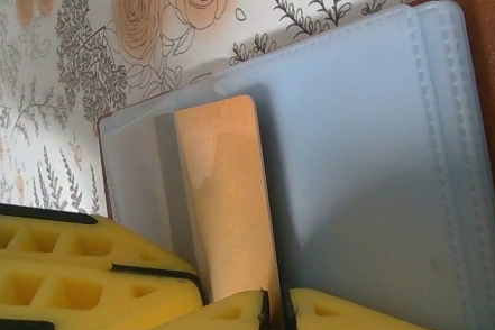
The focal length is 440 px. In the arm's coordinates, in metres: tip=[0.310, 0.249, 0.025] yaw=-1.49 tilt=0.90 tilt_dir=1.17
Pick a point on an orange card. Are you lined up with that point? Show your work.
Orange card: pixel (222, 189)
Where the gripper would land if it went straight down: (277, 310)
Offset right in the image ≈ -0.016 m
Offset up in the image ≈ 0.024 m
Image right, in the arm's axes = (cos(yaw), sin(yaw)) = (cos(-1.49), sin(-1.49)) = (0.081, -0.997)
Image up, in the arm's axes = (-sin(yaw), cos(yaw)) = (0.997, 0.081)
Move = offset right · image right + offset up · image up = -0.016 · (0.081, -0.997) + 0.024 · (0.997, 0.081) = (0.023, 0.018) m
Target = tip + move = (0.310, 0.249) + (0.023, 0.018) = (0.333, 0.267) m
Length of the move = √(0.023² + 0.018²) = 0.029 m
Lined up (within 0.02 m)? 0.029 ≥ 0.02, so no
